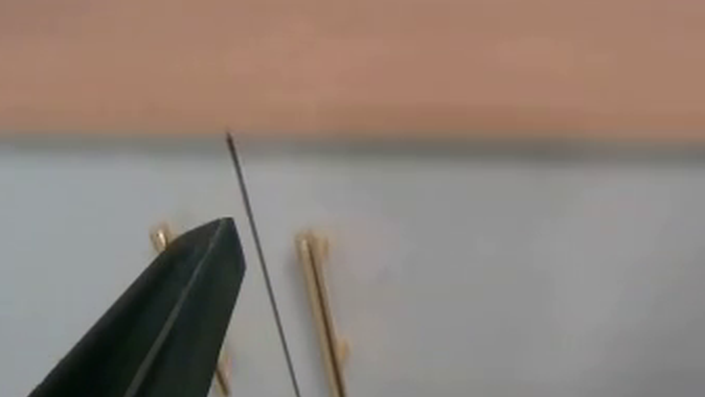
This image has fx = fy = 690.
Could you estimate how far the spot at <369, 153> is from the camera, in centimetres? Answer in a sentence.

The spot at <369, 153> is at a depth of 36.1 centimeters.

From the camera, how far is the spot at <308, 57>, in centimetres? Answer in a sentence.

The distance between the camera and the spot at <308, 57> comes out to 38.5 centimeters.

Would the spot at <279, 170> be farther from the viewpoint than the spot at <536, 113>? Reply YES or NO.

YES

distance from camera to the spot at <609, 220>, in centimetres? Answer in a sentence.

The photo places the spot at <609, 220> at a depth of 36.4 centimeters.

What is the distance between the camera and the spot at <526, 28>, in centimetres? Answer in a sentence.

From the lens, the spot at <526, 28> is about 40.2 centimeters away.

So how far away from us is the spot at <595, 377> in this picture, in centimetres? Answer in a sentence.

In camera coordinates, the spot at <595, 377> has a depth of 45.7 centimeters.

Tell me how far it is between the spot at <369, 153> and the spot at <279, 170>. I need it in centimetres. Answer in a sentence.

The straight-line distance between the spot at <369, 153> and the spot at <279, 170> is 5.2 centimeters.

